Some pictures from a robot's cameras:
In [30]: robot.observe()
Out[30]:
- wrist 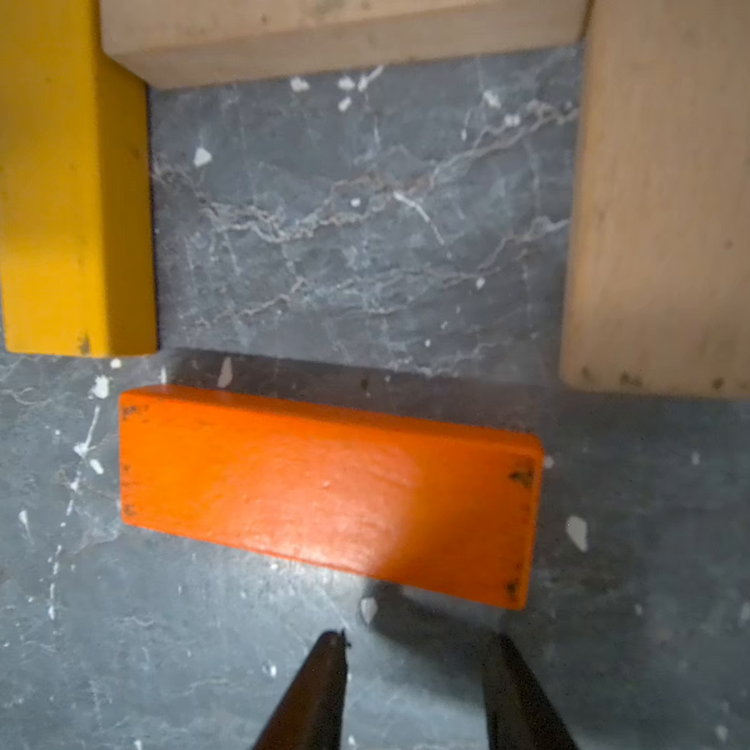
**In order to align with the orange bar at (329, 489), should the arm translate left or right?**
left

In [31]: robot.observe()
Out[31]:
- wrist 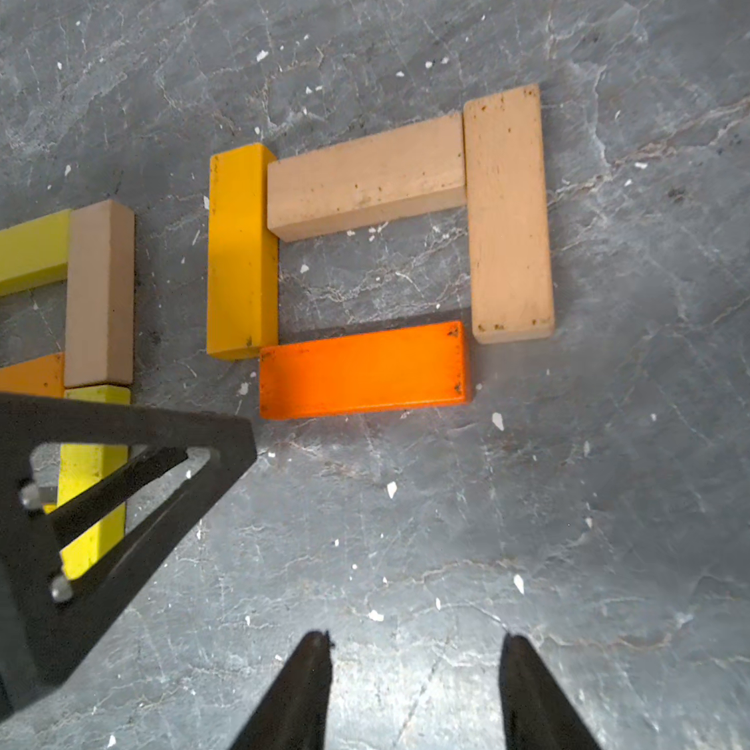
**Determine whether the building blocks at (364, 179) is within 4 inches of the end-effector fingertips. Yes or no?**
no

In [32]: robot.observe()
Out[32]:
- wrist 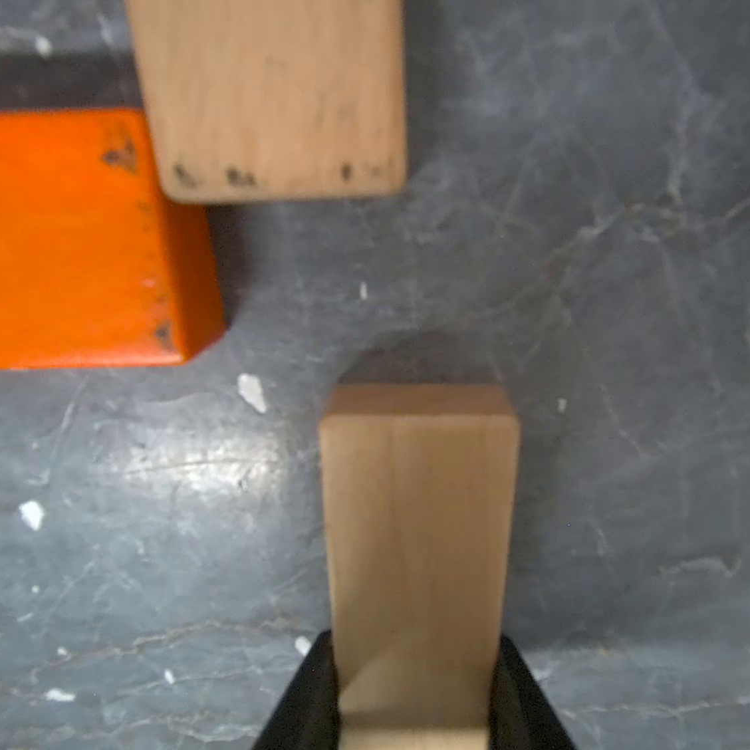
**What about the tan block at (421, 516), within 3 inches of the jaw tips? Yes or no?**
yes

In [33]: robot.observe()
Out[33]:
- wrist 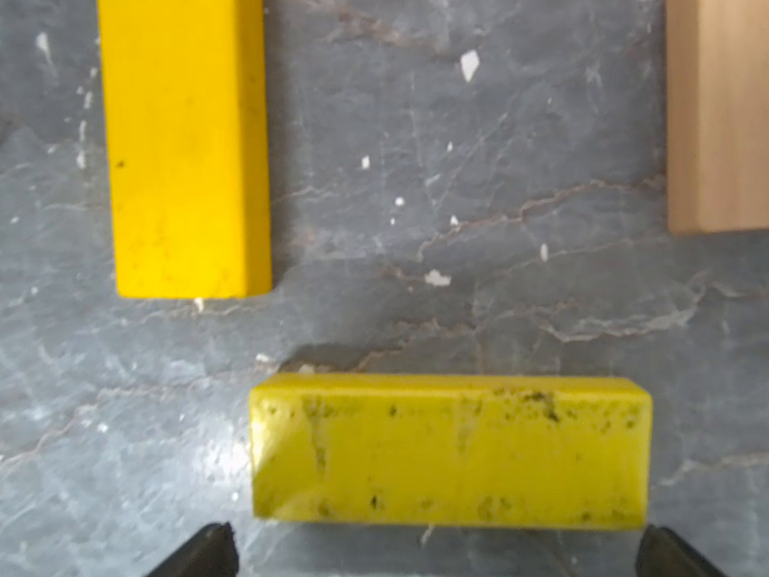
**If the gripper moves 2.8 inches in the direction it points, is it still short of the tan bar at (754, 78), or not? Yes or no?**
no

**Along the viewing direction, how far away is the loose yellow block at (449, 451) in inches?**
approximately 3.6 inches

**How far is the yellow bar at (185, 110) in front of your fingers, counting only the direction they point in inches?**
approximately 1.3 inches

